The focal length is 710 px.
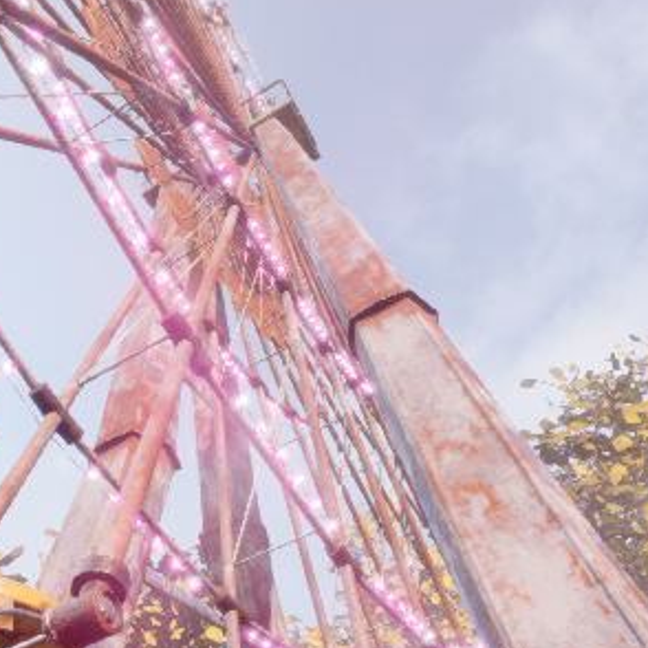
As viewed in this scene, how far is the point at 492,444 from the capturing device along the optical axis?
8513 millimetres

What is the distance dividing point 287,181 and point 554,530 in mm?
13468

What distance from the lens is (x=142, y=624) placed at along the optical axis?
1324 inches

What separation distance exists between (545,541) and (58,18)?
1632 cm

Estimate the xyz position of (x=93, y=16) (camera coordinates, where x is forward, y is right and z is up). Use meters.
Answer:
(20.38, -6.46, 8.28)

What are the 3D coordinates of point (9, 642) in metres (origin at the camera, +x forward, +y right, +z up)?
(4.30, -2.12, -2.15)

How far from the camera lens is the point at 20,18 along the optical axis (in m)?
8.52

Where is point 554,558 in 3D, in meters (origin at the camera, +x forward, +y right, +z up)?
(6.71, 2.17, -2.27)

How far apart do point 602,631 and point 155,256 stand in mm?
11951

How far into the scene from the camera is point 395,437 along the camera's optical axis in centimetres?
1041

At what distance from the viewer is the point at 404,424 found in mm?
9671

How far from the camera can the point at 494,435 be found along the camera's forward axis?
863 cm

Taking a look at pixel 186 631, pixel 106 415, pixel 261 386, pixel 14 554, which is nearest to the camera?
pixel 106 415

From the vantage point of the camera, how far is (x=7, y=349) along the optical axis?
27.4 feet

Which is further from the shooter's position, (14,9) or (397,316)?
(397,316)

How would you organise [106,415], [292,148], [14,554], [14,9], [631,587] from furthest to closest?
[14,554]
[292,148]
[106,415]
[14,9]
[631,587]

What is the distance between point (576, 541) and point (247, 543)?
11.0m

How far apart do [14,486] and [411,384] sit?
18.8ft

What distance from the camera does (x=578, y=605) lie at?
617 cm

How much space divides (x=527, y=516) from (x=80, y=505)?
327 inches

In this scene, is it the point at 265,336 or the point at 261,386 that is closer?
the point at 261,386

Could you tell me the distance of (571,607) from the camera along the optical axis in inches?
243

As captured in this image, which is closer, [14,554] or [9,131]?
[9,131]
